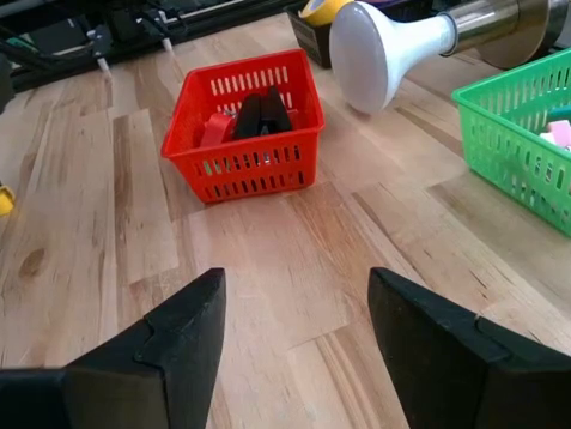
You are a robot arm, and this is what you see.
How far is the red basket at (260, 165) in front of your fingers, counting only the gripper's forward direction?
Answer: Looks like 18.2 centimeters.
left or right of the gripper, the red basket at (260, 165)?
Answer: The red basket at (260, 165)? left.
